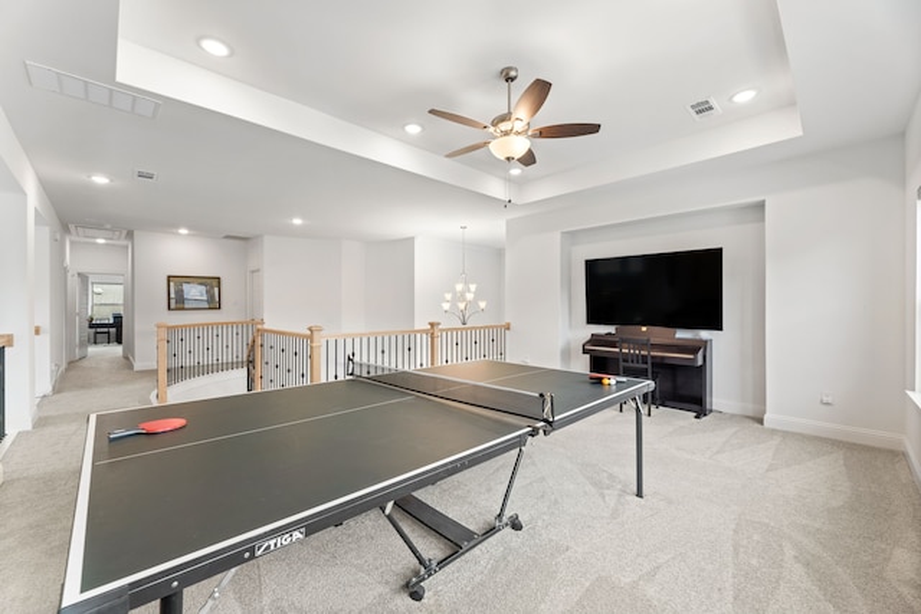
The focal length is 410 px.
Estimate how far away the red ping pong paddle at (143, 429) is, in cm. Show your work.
Edge pixels: (108, 435), (187, 421)
Actual span ≈ 32.3 cm
Apparent span = √((187 - 108)² + (435 - 421)²) = 80 px
Distance from the camera = focal length · actual span / apparent span = 410 · 32.3 / 80 = 165.5 cm
